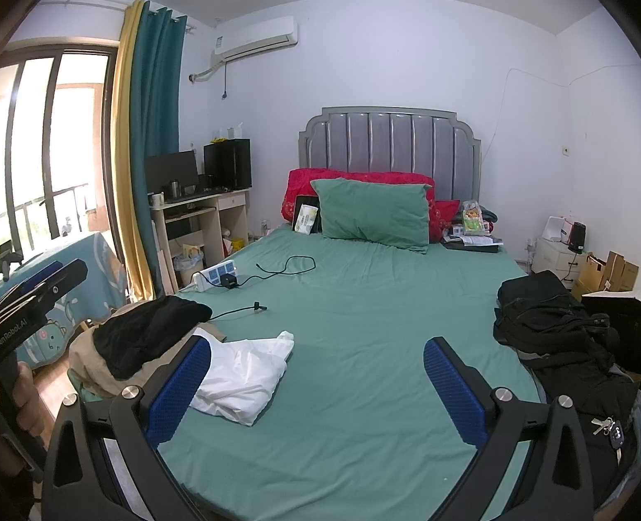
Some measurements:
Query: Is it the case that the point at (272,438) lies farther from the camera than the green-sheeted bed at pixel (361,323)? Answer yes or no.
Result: No.
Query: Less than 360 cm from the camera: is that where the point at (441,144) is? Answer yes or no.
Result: Yes.
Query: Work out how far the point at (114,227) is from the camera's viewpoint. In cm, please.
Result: 139 cm.
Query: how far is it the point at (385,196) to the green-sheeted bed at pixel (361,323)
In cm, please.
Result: 82 cm.
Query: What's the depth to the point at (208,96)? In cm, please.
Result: 199 cm.
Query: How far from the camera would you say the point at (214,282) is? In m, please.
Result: 0.91 m.
